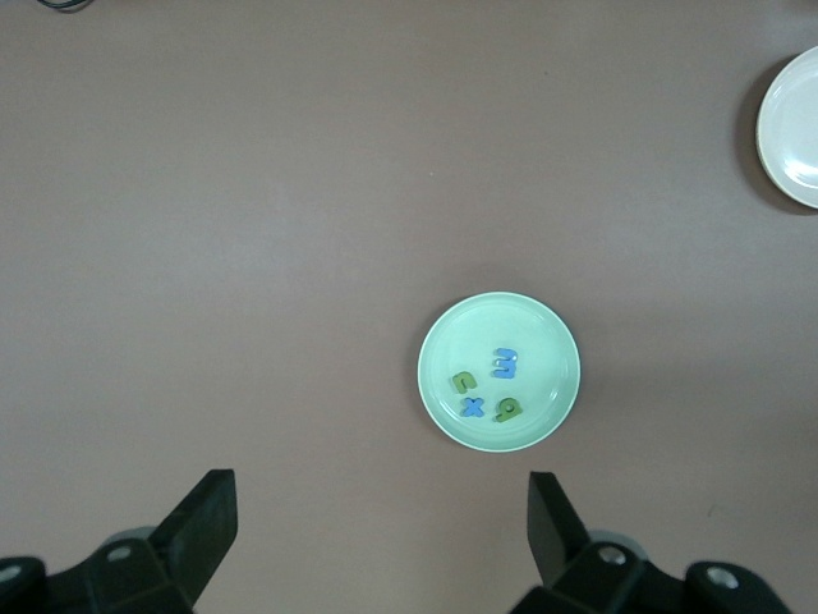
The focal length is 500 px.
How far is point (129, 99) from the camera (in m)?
0.618
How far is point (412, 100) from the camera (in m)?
0.614
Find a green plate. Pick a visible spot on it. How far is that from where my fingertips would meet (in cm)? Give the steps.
Where the fingertips would meet: at (382, 499), depth ≈ 16.4 cm
Green plate: at (499, 365), depth ≈ 63.1 cm
Forward = object depth − fingertip depth = 63.1 − 16.4 = 46.7 cm
Right of the fingertips ≈ 12.0 cm
Down from the fingertips ≈ 0.5 cm
Straight-line distance = √(forward² + right² + down²) = √(46.7² + 12.0² + 0.5²) = 48.2 cm
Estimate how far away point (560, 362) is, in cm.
62.3
